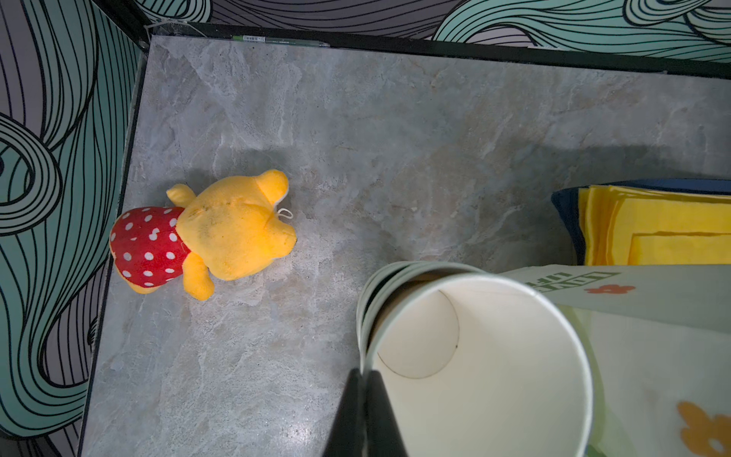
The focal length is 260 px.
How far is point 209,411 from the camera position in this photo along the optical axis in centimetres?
31.5

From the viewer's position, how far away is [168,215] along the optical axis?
275 millimetres

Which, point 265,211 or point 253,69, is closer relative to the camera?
point 265,211

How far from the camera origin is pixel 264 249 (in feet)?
0.884

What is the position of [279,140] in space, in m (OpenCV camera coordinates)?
(-0.112, -0.122, 0.355)

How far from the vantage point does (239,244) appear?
262 mm

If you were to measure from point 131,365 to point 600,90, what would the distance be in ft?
2.379

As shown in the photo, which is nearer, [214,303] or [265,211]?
[265,211]

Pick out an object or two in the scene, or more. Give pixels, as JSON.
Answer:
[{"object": "top cup", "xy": [494, 356]}]

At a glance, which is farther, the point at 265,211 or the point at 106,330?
the point at 106,330

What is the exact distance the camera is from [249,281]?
0.333 meters

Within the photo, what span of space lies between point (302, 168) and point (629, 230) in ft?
1.211

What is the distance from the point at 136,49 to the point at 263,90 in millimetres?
236

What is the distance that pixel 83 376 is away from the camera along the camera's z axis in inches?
13.99

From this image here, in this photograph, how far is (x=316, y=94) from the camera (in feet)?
1.193

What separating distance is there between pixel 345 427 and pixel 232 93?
416 mm

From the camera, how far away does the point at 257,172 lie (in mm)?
349

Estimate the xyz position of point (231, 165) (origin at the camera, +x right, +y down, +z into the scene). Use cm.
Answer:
(-17.5, -8.9, 35.0)
